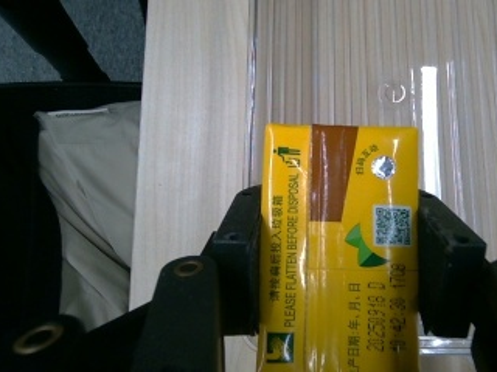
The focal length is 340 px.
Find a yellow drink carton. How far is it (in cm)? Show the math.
Pixel: (340, 239)
Endpoints: (260, 248), (418, 248)
Span in the image = 418 - 260 = 158 px
Real span ~ 3.4 cm
Depth = focal length * real span / span in the image = 340 * 3.4 / 158 = 7.3 cm
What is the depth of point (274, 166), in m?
0.07
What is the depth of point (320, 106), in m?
0.21
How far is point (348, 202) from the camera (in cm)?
7.1
